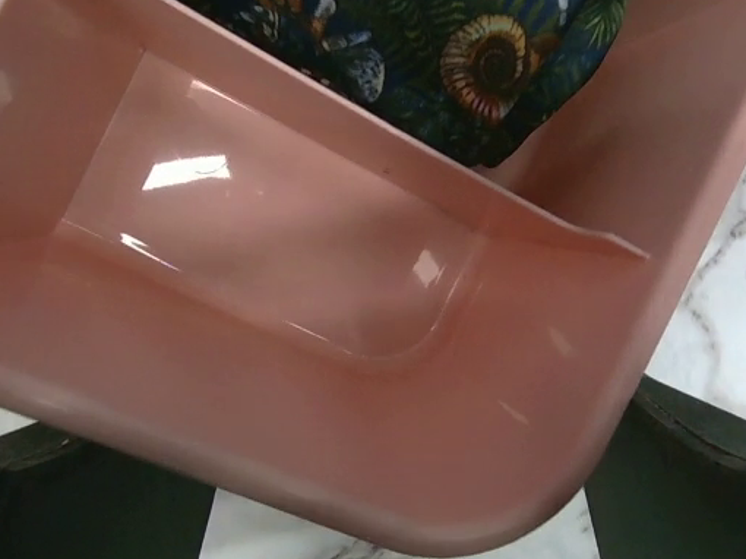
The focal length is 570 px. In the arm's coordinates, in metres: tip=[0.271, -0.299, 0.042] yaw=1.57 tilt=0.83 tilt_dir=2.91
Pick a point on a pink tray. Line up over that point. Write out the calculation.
Pink tray: pixel (218, 274)
Going straight down, the gripper lands at: (382, 338)
Error right in the image ≈ -0.046 m
Error up in the image ≈ 0.020 m
Image right, in the arm's axes = (cos(yaw), sin(yaw)) = (cos(1.57), sin(1.57)) = (0.001, 1.000)
Image up, in the arm's axes = (-sin(yaw), cos(yaw)) = (-1.000, 0.001)
Move = error right * image right + error up * image up = -0.046 * (0.001, 1.000) + 0.020 * (-1.000, 0.001) = (-0.020, -0.046) m
New position = tip + move = (0.271, -0.299) + (-0.020, -0.046) = (0.251, -0.345) m
Distance to move = sqrt((-0.020)^2 + (-0.046)^2) = 0.050 m
Already lined up (within 0.02 m)? 0.050 >= 0.02, so no
